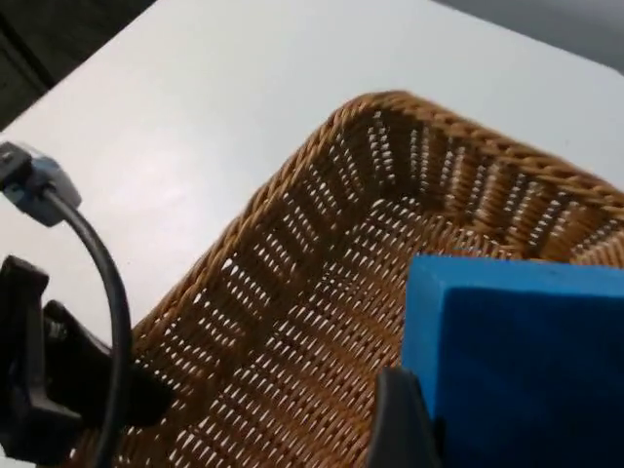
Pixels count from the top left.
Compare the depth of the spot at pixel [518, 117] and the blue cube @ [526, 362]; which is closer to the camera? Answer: the blue cube @ [526, 362]
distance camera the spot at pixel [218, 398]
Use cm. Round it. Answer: 43cm
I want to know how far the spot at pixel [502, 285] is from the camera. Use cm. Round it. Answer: 10cm
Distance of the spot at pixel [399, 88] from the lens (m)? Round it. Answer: 0.59m
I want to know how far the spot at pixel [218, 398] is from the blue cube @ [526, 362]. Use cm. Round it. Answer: 36cm
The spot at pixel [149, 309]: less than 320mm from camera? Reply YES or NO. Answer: NO
